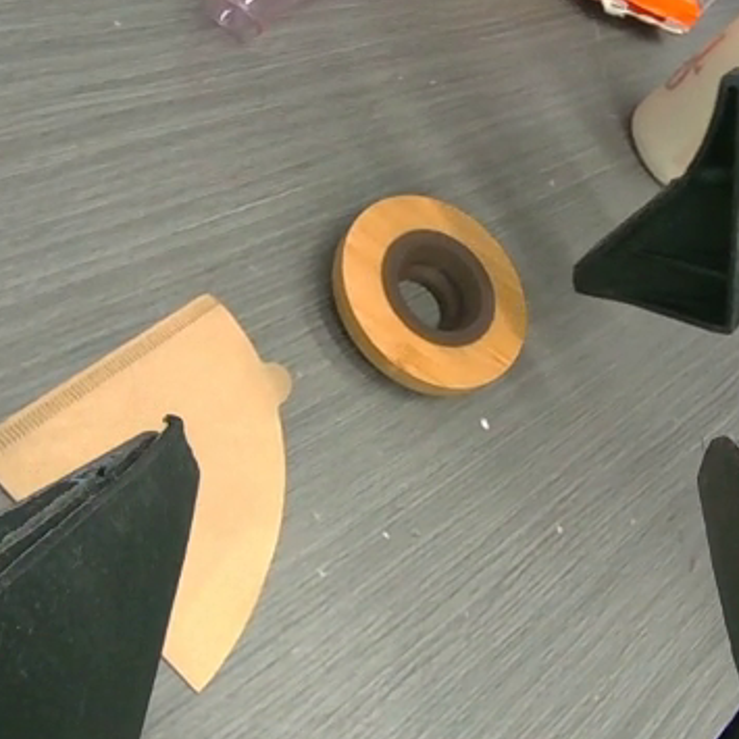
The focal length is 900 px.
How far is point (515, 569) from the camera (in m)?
0.414
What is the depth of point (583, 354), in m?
0.496
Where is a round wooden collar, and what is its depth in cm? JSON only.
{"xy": [413, 242], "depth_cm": 42.7}
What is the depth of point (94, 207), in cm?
37.1
